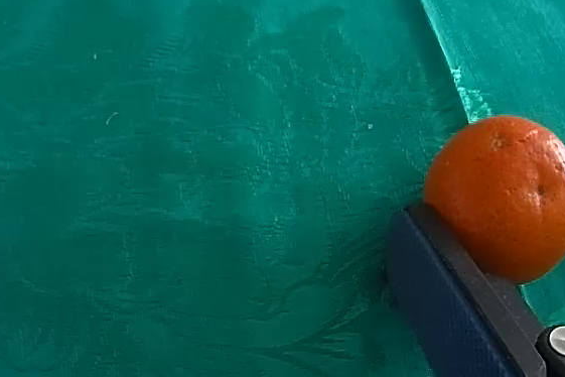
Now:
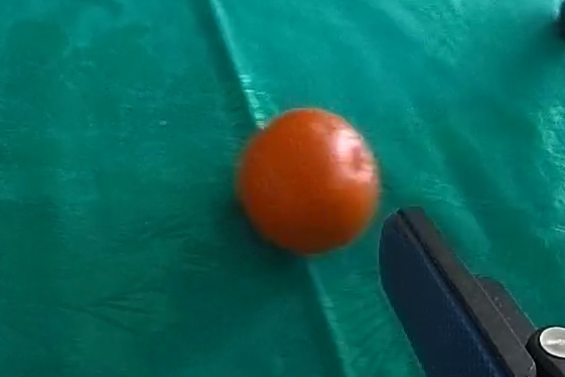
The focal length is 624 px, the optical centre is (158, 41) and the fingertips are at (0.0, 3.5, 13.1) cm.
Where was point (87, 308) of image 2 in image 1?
[281, 353]
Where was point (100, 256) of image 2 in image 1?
[298, 290]
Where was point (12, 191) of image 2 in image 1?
[196, 208]
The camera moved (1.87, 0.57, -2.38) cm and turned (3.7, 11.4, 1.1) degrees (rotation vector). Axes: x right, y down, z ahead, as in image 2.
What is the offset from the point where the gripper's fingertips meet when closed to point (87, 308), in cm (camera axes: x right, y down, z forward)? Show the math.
In image 1: (281, 353)
Lens distortion: too large to triangulate
Depth by eye ≈ 12.4 cm
Right of the camera ≈ -1.5 cm
Down from the camera ≈ 5.7 cm
From the fingertips = (right, down, depth) - fingertips = (-1.5, 5.7, 12.4) - (0.0, 3.5, 13.1) = (-1.5, 2.2, -0.7) cm
Between the fingers? no
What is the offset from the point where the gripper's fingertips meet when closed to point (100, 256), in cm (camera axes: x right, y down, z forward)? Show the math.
In image 1: (298, 290)
Lens distortion: too large to triangulate
Depth by eye ≈ 13.3 cm
Right of the camera ≈ -1.3 cm
Down from the camera ≈ 4.8 cm
From the fingertips = (right, down, depth) - fingertips = (-1.3, 4.8, 13.3) - (0.0, 3.5, 13.1) = (-1.3, 1.3, 0.2) cm
Between the fingers? maybe
